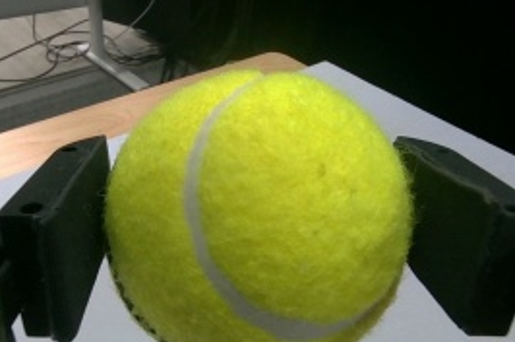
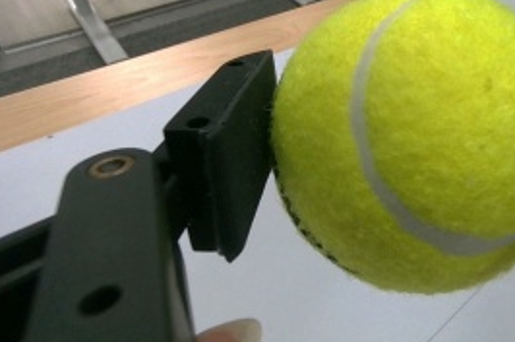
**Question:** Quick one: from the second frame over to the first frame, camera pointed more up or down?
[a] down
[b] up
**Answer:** b

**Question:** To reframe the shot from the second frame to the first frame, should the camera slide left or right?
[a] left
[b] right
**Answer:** b

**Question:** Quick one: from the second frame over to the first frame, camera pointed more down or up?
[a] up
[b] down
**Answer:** a

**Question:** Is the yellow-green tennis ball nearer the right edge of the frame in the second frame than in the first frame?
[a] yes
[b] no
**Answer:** a

